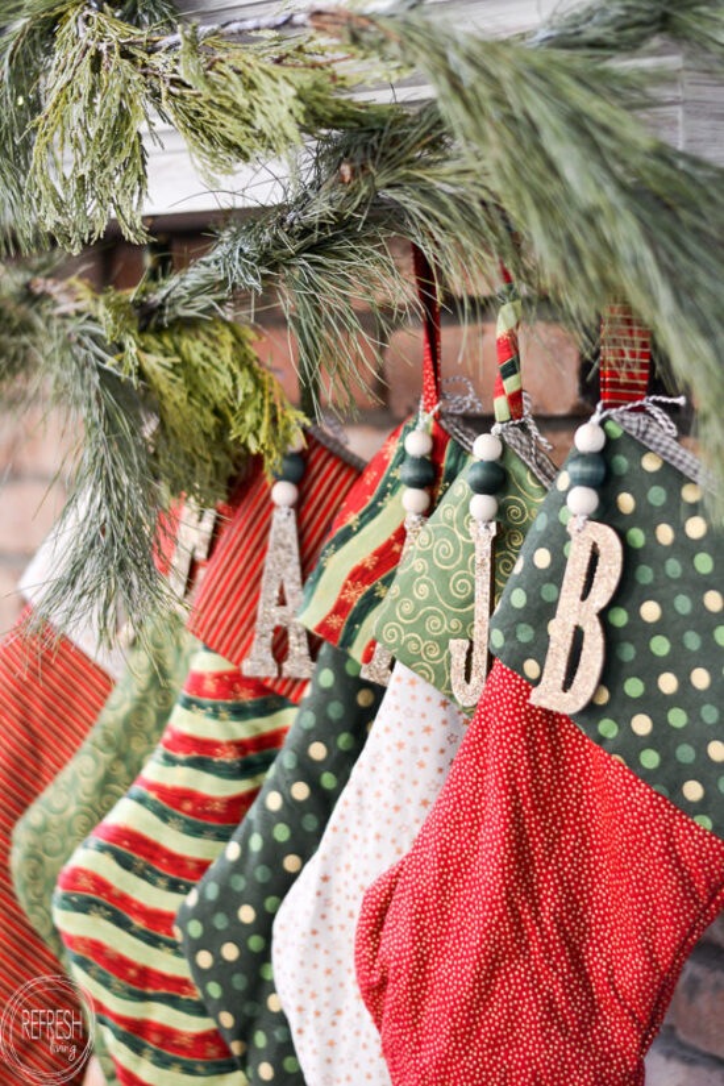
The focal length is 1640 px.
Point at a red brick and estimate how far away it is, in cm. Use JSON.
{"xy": [482, 366], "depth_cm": 127.7}
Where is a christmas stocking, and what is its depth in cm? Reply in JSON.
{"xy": [271, 869], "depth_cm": 116.0}
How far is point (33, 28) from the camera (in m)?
0.982
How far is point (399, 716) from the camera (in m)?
1.080
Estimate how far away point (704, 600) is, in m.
0.944
